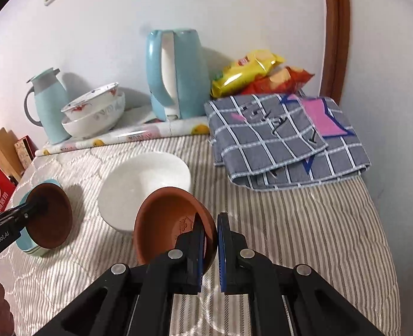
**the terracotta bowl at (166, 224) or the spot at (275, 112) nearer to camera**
The terracotta bowl at (166, 224) is the nearer one.

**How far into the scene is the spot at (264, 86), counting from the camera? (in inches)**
13 in.

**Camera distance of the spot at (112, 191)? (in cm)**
About 22 cm from the camera.

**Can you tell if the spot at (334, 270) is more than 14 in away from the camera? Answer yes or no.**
no

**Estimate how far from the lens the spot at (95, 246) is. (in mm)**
216 mm.

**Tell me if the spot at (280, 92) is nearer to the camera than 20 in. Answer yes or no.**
yes

